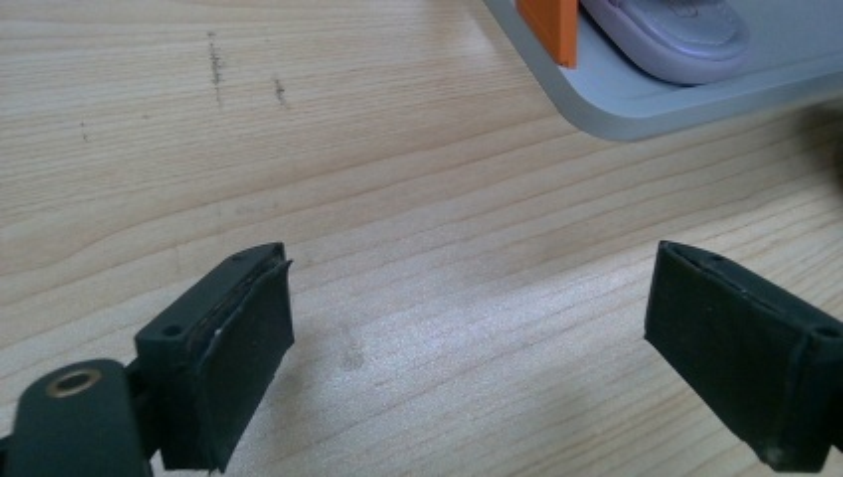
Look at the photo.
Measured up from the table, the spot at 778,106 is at 0 inches.
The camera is 5 inches above the table.
